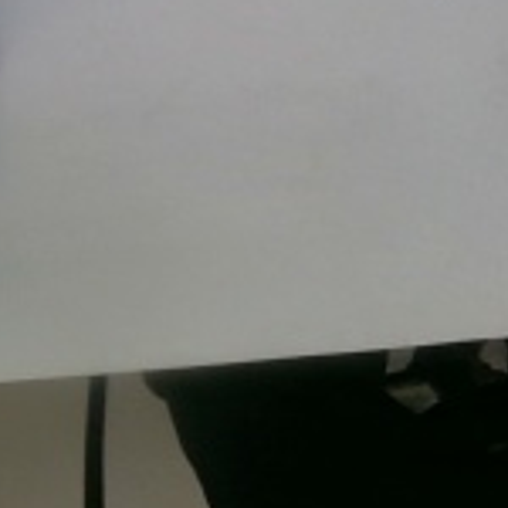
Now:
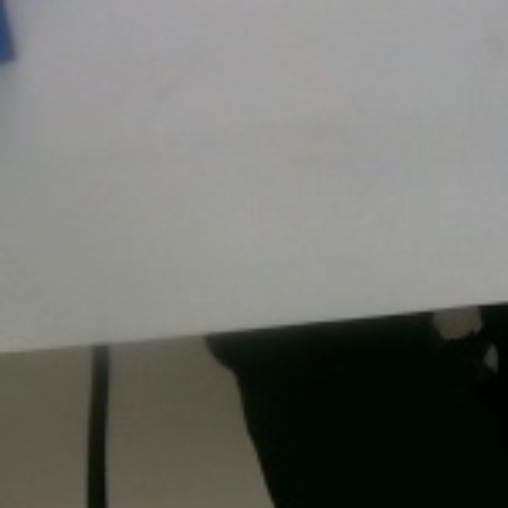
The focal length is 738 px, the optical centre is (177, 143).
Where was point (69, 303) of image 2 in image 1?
[51, 334]
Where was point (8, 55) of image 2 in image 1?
out of view
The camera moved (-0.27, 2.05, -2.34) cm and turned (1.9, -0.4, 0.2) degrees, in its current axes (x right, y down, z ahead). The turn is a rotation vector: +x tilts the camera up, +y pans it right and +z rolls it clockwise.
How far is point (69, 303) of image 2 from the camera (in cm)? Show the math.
Same point in image 1: (51, 334)
Lens distortion: small
With the camera's turn undone = (51, 334) rotated by (-1.9, 0.4, -0.2) degrees = (56, 361)
Shift in y = 361 - 303 = 58 px
Pixels from centre = 361 - 143 = 218 px
Depth = (focal length * move down - pixels from centre * move ahead) / shift = (738 * 2.05 - 218 * (-2.34)) / 58 = (1512.9 - (-510.12)) / 58 = 2023.02 / 58 = 34.9 cm
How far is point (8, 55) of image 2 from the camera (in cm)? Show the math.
Same point in image 1: out of view, so can't triangulate
Depth: about 31.7 cm
